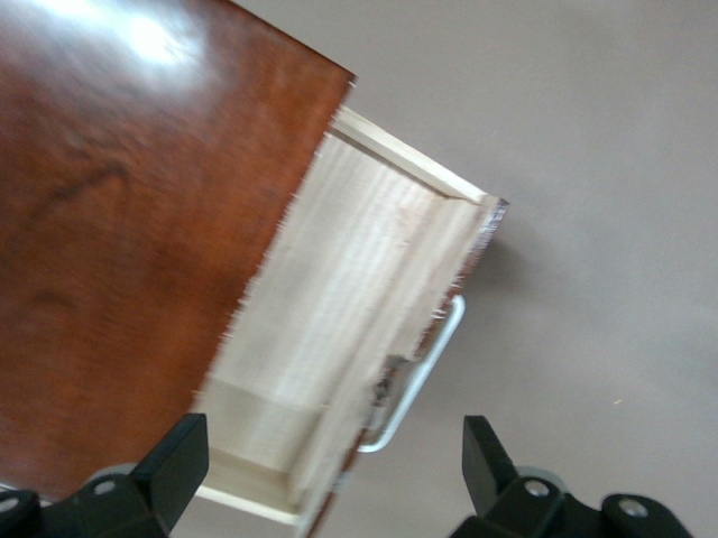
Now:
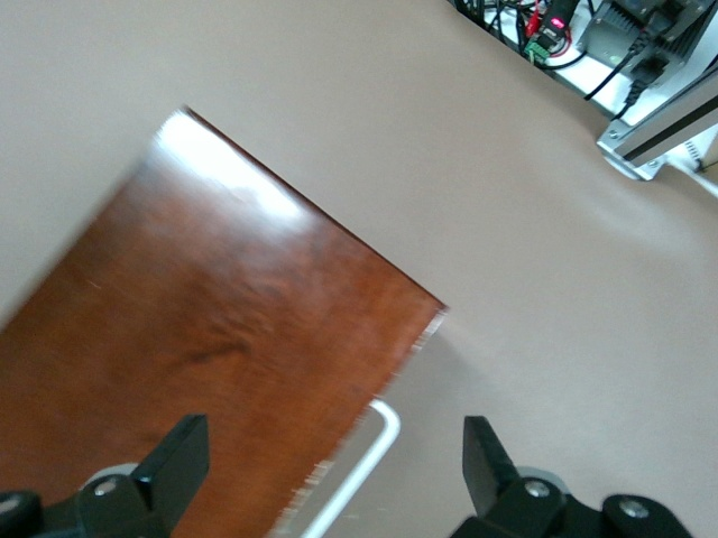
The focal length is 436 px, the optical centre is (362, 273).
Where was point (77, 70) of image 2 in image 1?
out of view
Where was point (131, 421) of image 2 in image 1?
[10, 285]
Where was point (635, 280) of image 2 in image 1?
[560, 43]
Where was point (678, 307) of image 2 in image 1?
[603, 67]
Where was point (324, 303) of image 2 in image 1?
[205, 95]
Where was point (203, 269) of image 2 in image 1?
[26, 75]
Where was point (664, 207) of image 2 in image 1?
out of view
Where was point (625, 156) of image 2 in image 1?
out of view
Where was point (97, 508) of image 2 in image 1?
on the gripper
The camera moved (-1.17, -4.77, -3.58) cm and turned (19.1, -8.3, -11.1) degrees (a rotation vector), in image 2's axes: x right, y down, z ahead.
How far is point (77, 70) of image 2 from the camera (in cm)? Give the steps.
Match in image 1: out of view, so can't triangulate
Estimated depth ≈ 57.2 cm
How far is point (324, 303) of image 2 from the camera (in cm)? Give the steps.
Match in image 1: (205, 95)
Lens distortion: small
Without the rotation = (205, 95) rotated by (-19.1, 8.3, 11.1) degrees = (302, 234)
Parallax in y = 234 − 303 = -69 px
Pixels from centre = 234 − 273 = -39 px
Depth = (focal length × move down − pixels from centre × move ahead) ÷ parallax = (436 × (-4.77) − (-39) × (-3.58)) ÷ (-69) = (-2079.72 − 139.62) ÷ (-69) = -2219.34 ÷ (-69) = 32.2 cm
